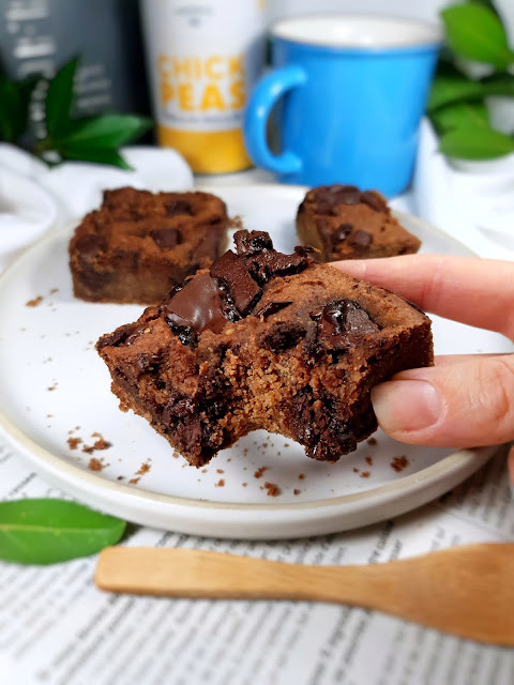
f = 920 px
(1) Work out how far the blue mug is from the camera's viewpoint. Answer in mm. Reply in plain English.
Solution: That's 406 millimetres.
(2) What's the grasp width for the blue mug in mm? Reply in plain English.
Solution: Approximately 91 millimetres.
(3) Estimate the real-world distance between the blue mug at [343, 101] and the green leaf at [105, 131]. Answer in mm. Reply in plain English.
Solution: They're about 116 millimetres apart.
